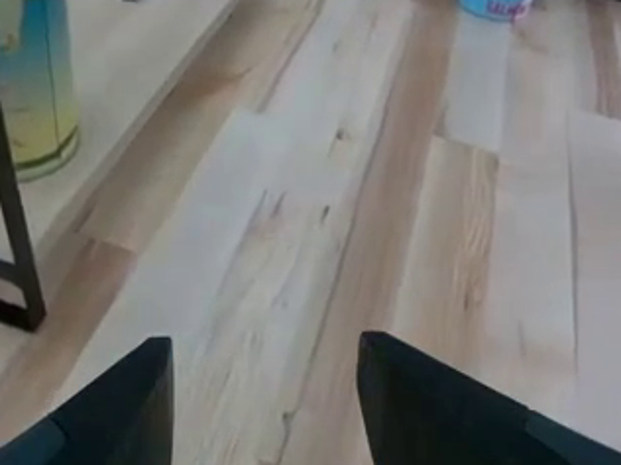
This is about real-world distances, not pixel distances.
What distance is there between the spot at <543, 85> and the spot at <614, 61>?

3.5 in

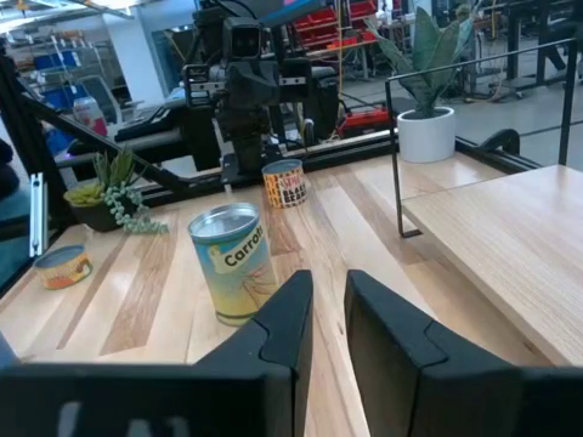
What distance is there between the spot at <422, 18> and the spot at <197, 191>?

19.2 in

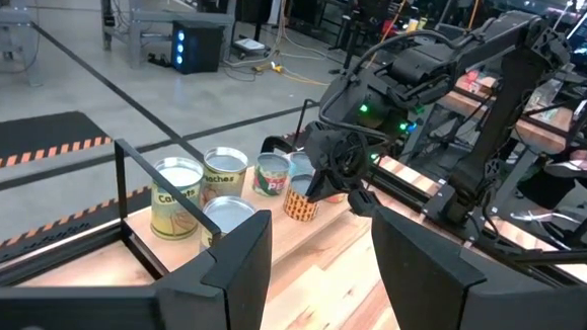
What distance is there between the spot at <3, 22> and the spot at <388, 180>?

128.7 in

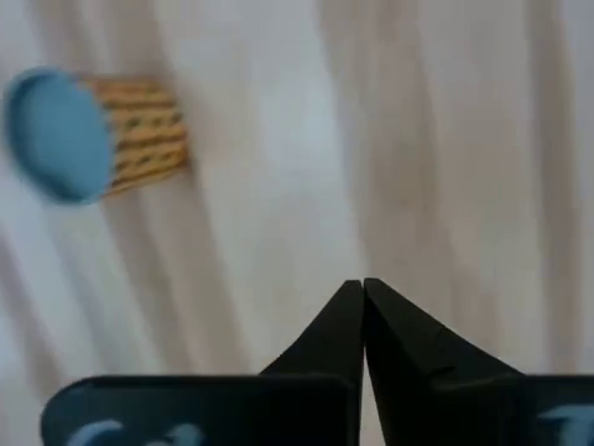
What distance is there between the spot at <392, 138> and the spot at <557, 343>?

5.5 in

